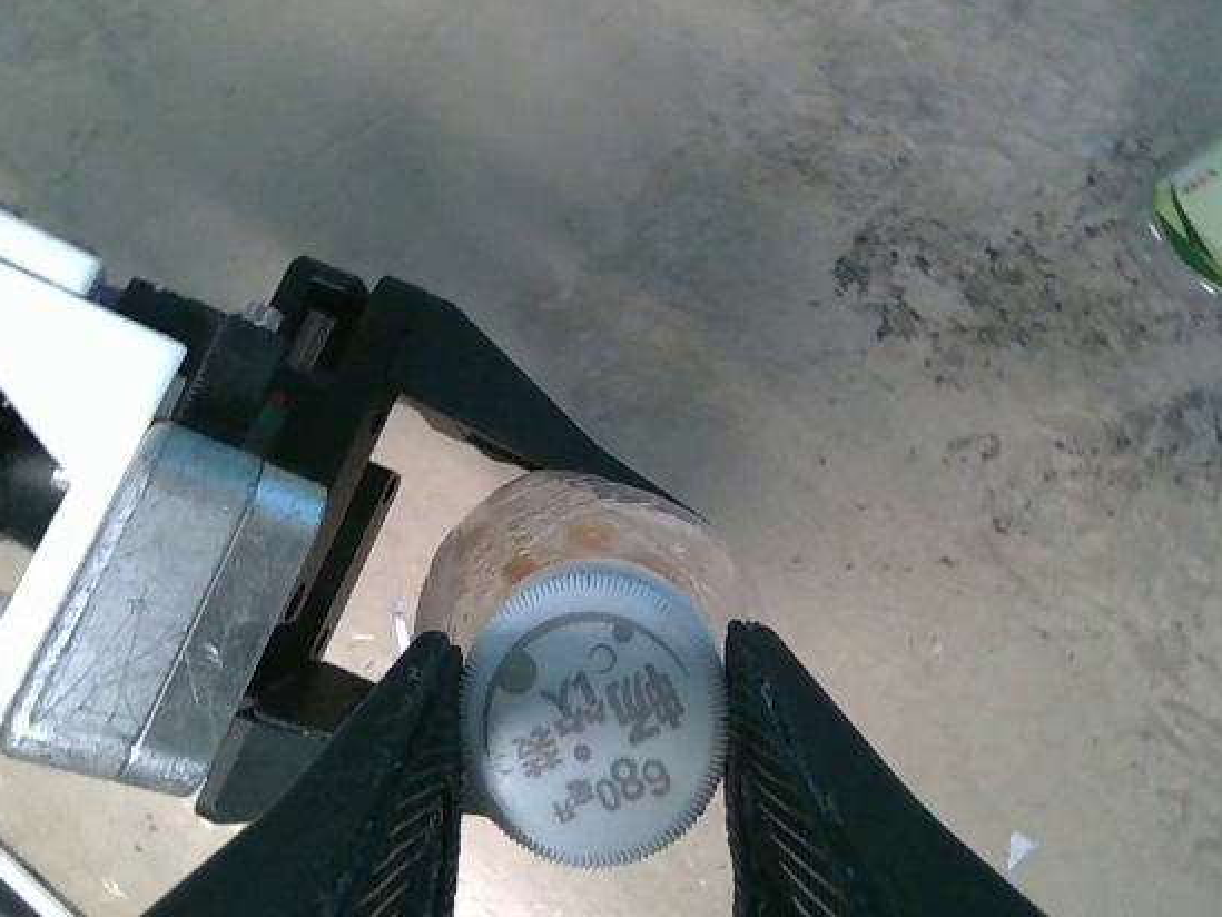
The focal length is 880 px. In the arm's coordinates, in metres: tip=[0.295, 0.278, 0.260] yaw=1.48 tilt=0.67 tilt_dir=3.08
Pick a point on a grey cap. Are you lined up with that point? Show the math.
Grey cap: at (595, 713)
Going straight down, the gripper lands at: (597, 675)
Offset right in the image: about 0.000 m
Offset up in the image: about -0.002 m
Image right, in the arm's axes = (cos(yaw), sin(yaw)) = (cos(1.48), sin(1.48)) = (0.091, 0.996)
Image up, in the arm's axes = (-sin(yaw), cos(yaw)) = (-0.996, 0.091)
Move = offset right * image right + offset up * image up = 0.000 * (0.091, 0.996) + (-0.002) * (-0.996, 0.091) = (0.002, 0.000) m
New position = tip + move = (0.295, 0.278) + (0.002, 0.000) = (0.297, 0.278) m
Length of the move = sqrt(0.002^2 + 0.000^2) = 0.002 m
Lined up (within 0.02 m)? 0.002 < 0.02, so yes
